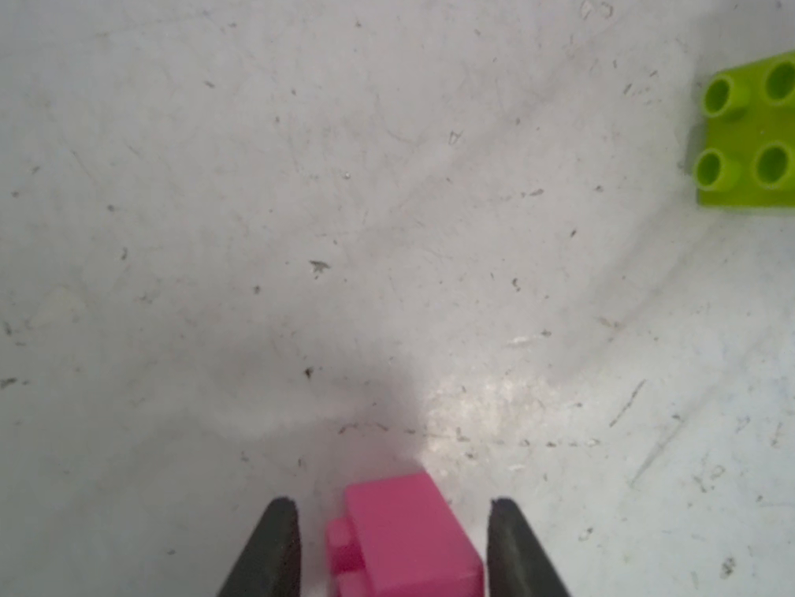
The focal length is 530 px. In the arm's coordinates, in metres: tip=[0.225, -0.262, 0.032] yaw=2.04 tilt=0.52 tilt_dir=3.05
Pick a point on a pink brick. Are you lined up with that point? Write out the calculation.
Pink brick: pixel (408, 566)
Spot straight below the gripper: (393, 523)
Gap right in the picture ≈ 0.002 m
Gap up in the picture ≈ -0.003 m
Picture right, in the arm's axes = (cos(yaw), sin(yaw)) = (cos(2.04), sin(2.04)) = (-0.452, 0.892)
Picture up, in the arm's axes = (-sin(yaw), cos(yaw)) = (-0.892, -0.452)
Move = gap right · picture right + gap up · picture up = 0.002 · (-0.452, 0.892) + (-0.003) · (-0.892, -0.452) = (0.002, 0.003) m
Target = tip + move = (0.225, -0.262) + (0.002, 0.003) = (0.227, -0.259) m
Length of the move = √(0.002² + 0.003²) = 0.004 m
Lined up (within 0.02 m)? 0.004 < 0.02, so yes
